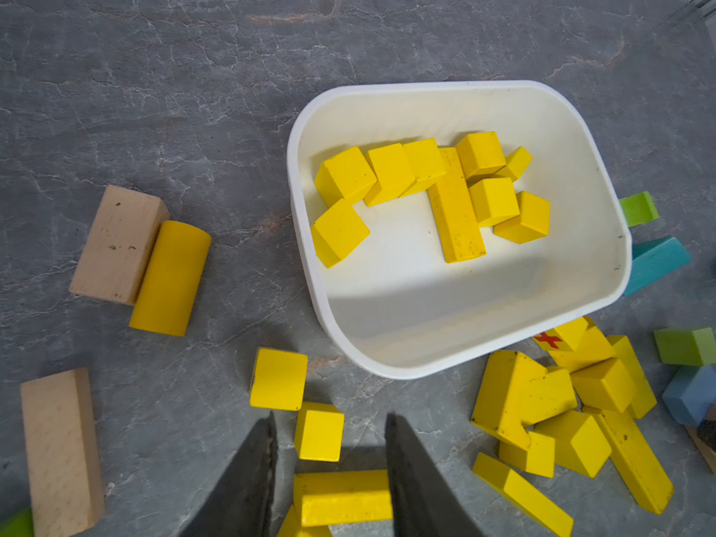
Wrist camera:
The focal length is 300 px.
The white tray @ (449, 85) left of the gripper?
No.
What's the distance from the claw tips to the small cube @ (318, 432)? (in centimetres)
Something like 9.3 centimetres.
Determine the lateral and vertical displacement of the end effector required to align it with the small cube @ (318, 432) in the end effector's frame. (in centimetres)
It's 0.4 centimetres to the left and 7.5 centimetres down in the gripper's frame.
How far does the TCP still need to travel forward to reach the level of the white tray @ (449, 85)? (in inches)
Something like 6.7 inches.
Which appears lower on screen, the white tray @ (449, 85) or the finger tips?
The finger tips are lower in the frame.
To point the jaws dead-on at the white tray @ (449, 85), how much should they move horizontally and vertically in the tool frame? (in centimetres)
The sideways and vertical offset from the gripper's axis to the white tray @ (449, 85) is 8.4 centimetres to the right and 9.7 centimetres up.
